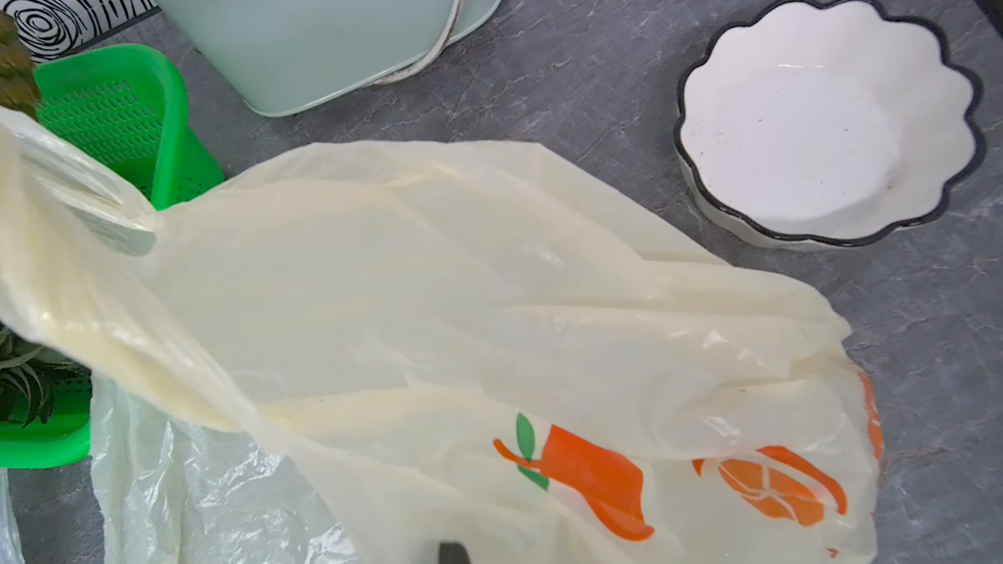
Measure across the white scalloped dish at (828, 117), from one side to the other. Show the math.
Real size: about 13.1 cm
Edge pixels: (820, 6), (835, 246)
Size in the image = sqrt((835 - 820)^2 + (246 - 6)^2) = 240 px
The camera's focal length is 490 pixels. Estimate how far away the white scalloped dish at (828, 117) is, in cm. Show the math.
Distance from the camera = focal length * real size / size in the image = 490 * 13.1 / 240 = 26.7 cm
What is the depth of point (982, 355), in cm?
25.5
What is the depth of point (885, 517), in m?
0.250
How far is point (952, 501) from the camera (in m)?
0.244
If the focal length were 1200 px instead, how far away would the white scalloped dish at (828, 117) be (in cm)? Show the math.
Distance from the camera = focal length * real size / size in the image = 1200 * 13.1 / 240 = 65.5 cm
